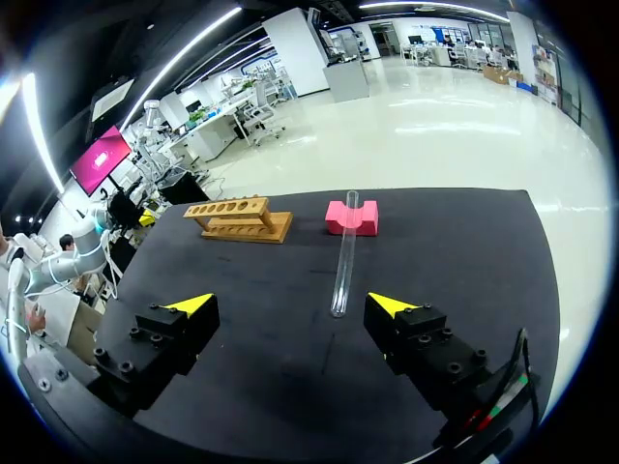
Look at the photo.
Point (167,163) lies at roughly 9.4 ft from the camera.
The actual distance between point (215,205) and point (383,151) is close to 6.3 ft.
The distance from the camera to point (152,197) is 7.3 ft.
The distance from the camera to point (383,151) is 6.1 ft.
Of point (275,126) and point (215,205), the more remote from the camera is point (275,126).
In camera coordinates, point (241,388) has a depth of 0.7 ft.
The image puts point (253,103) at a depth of 10.1 ft.
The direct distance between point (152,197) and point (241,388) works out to 9.2 ft.
